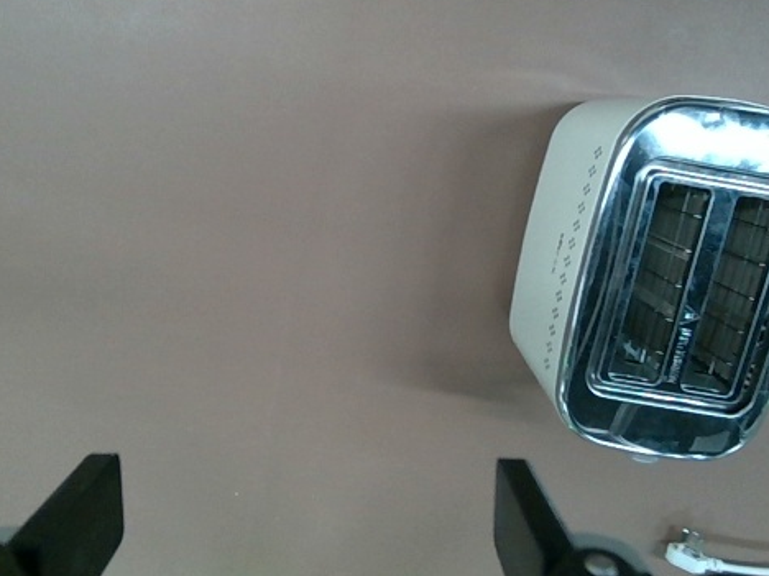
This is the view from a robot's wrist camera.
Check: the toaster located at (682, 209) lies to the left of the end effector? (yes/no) No.
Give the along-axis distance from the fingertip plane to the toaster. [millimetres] 285 millimeters.
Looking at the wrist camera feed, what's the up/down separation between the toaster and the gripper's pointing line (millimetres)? Up 49 millimeters.
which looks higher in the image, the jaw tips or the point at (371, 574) The jaw tips.
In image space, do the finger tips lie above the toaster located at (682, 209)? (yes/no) No.
